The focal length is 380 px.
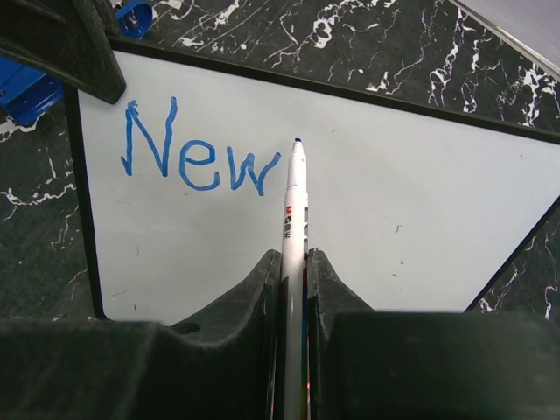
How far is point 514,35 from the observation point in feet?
1.726

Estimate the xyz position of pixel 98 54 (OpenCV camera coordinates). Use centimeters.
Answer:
(-7.4, -6.3, 16.1)

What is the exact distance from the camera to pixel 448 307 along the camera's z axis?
311 mm

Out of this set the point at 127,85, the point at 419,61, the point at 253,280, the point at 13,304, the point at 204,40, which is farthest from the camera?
the point at 419,61

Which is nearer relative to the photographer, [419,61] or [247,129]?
[247,129]

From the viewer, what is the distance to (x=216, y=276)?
264 mm

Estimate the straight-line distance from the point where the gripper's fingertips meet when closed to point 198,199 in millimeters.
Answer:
92

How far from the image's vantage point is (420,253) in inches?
10.37

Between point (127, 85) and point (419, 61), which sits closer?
point (127, 85)

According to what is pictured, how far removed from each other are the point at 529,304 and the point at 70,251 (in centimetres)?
46.9

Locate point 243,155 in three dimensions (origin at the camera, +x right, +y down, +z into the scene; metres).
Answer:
(-0.019, -0.029, 0.204)

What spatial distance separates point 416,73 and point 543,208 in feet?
0.890

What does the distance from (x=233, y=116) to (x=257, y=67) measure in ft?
0.088

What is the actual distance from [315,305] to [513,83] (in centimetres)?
55.2

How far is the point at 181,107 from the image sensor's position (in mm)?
185

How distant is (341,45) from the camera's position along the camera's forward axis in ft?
1.434

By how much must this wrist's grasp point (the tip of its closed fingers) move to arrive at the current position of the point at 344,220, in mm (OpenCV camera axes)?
(35, -13, 89)

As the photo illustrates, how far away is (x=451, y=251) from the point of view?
0.868 feet

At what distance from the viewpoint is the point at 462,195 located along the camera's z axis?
9.12 inches

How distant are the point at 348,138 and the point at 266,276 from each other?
4.48 inches

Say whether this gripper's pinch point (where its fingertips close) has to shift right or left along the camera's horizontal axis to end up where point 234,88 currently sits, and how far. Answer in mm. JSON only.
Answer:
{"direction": "left", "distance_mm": 27}

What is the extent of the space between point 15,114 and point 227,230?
0.216m

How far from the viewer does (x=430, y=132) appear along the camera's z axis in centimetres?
20.3

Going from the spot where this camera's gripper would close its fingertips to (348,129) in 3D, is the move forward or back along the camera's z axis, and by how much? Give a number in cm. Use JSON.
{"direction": "forward", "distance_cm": 4.9}

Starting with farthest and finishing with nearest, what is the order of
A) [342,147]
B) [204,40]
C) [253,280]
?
1. [204,40]
2. [342,147]
3. [253,280]

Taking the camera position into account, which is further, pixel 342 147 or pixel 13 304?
pixel 13 304

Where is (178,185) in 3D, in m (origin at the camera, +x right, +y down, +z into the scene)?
(-0.055, -0.013, 0.214)
